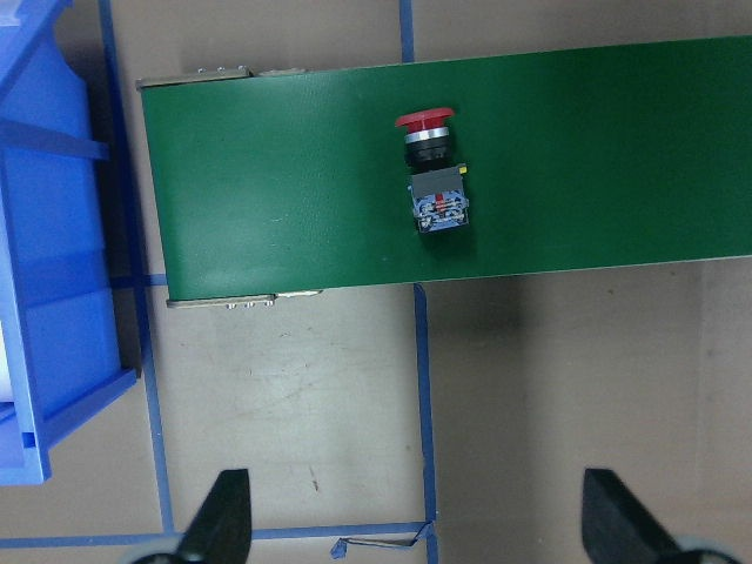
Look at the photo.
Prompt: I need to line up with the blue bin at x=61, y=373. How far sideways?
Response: 9.3 inches left

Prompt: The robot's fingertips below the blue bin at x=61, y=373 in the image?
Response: yes

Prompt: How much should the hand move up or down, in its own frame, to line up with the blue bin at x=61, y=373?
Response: 1.2 inches down

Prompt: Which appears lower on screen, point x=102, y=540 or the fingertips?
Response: point x=102, y=540

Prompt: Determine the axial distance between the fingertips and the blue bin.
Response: 8.5 inches

